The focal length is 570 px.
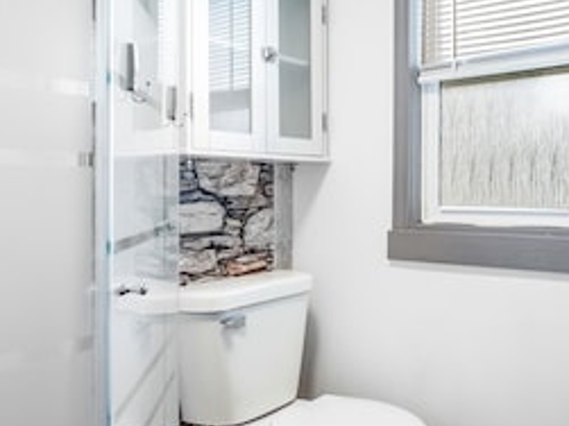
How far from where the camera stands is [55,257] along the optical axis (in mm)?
1643

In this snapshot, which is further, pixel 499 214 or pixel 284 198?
pixel 284 198

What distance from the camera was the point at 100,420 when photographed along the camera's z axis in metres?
1.11

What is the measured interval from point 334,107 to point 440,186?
1.56ft

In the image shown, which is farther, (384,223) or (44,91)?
(384,223)

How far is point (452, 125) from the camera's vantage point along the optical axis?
175cm

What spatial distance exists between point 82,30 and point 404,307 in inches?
47.6

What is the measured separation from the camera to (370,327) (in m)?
1.91

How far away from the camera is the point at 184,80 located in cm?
161

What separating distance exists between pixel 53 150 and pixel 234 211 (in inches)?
22.4

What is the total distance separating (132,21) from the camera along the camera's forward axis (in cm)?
120

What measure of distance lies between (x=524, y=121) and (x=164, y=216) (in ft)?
3.39

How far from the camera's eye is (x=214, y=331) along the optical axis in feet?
5.53

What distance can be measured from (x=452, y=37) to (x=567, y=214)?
2.17 ft

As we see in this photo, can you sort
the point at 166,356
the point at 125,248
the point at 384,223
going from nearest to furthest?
1. the point at 125,248
2. the point at 166,356
3. the point at 384,223

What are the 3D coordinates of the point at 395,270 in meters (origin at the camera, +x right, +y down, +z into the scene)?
(0.37, 0.18, 1.84)

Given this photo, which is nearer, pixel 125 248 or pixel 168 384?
pixel 125 248

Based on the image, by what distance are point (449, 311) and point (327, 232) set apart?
52 cm

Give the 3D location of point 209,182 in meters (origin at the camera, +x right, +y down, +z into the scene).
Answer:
(-0.21, -0.11, 1.88)

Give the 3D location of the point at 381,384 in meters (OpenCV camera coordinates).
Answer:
(0.34, 0.55, 1.89)

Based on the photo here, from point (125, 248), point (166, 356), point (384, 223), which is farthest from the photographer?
point (384, 223)

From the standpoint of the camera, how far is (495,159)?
166cm

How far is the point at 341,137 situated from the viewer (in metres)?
1.97
